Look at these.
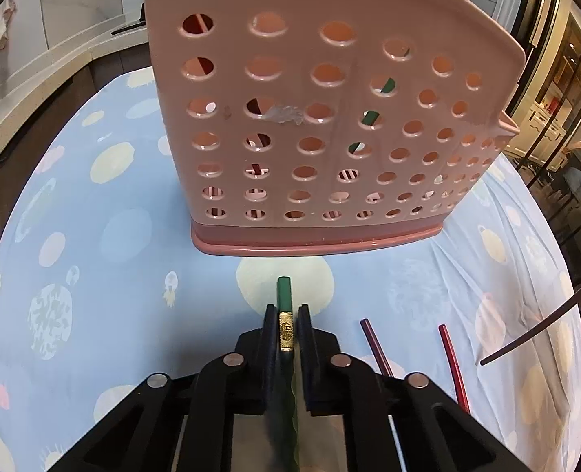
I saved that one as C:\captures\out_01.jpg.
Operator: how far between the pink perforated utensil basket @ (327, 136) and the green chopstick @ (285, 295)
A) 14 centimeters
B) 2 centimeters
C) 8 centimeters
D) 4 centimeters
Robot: C) 8 centimeters
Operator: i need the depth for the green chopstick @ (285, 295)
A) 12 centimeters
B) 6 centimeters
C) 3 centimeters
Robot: A) 12 centimeters
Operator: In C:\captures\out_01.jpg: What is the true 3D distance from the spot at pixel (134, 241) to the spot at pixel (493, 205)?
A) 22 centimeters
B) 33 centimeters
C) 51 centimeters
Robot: B) 33 centimeters
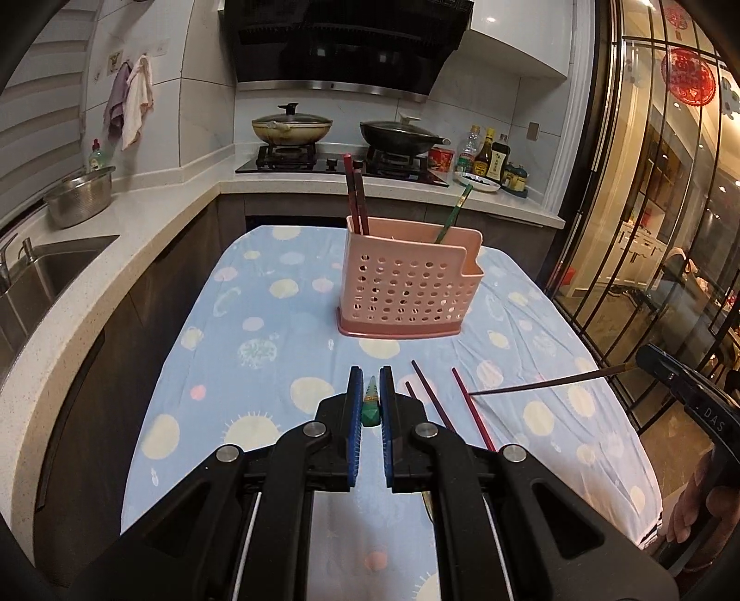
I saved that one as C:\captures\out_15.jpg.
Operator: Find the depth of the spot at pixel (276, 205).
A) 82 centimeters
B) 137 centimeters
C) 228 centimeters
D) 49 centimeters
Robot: A) 82 centimeters
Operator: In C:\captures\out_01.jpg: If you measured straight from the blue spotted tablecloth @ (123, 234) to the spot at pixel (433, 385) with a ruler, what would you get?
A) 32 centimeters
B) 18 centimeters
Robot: B) 18 centimeters
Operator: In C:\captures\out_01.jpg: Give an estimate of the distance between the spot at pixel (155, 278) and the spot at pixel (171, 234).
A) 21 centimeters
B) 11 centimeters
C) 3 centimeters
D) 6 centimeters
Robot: C) 3 centimeters
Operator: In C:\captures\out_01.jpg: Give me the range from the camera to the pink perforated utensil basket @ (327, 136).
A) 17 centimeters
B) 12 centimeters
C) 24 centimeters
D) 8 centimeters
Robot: D) 8 centimeters
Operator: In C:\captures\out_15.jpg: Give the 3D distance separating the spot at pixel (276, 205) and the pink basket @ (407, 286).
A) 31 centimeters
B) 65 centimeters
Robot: B) 65 centimeters
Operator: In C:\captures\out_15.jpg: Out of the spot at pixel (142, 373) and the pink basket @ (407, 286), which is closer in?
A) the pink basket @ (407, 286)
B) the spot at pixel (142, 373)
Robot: A) the pink basket @ (407, 286)
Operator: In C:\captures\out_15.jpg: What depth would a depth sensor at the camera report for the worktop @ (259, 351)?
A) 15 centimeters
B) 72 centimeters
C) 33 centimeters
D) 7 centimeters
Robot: C) 33 centimeters
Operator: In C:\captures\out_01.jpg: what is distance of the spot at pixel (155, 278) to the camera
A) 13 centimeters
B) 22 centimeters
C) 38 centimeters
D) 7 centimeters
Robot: A) 13 centimeters
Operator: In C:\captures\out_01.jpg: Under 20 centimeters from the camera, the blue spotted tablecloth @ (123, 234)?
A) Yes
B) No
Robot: A) Yes
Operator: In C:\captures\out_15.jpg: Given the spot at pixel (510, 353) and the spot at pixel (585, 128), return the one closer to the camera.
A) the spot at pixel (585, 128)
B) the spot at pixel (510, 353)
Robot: B) the spot at pixel (510, 353)
